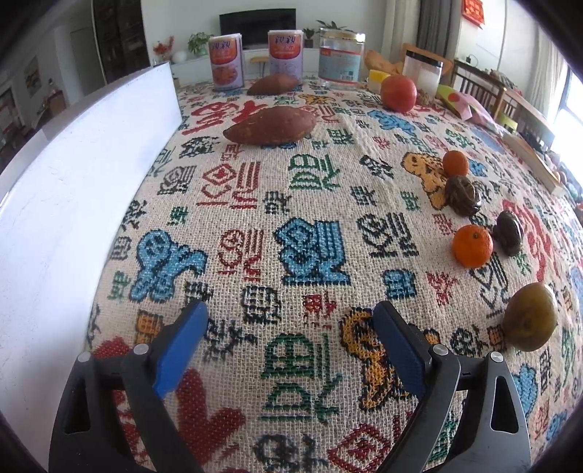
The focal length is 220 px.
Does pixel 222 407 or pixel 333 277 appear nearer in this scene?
pixel 222 407

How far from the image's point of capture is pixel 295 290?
0.407ft

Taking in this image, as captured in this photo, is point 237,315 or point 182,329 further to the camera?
point 237,315

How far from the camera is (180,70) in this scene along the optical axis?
1.85m

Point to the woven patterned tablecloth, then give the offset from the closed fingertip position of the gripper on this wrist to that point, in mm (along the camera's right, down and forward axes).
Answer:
[310,204], offset (16, -62, 32)

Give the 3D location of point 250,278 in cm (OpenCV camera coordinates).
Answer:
(-2.2, 2.2, 12.9)

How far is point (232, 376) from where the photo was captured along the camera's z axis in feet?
0.31

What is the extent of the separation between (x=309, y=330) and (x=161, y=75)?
0.30m

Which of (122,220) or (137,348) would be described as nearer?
(137,348)

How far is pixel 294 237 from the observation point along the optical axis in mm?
146

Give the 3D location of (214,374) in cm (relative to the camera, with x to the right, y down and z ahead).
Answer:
(-3.8, 6.7, 9.5)

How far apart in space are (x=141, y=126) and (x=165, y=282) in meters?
0.17

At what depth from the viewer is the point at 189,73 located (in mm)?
1911

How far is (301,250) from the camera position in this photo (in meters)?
0.14

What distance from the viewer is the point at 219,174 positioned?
18.6cm

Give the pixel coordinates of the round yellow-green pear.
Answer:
[530, 317]

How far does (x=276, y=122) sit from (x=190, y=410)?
0.23 m

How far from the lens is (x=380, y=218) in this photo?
156 mm

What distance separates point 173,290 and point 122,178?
120mm
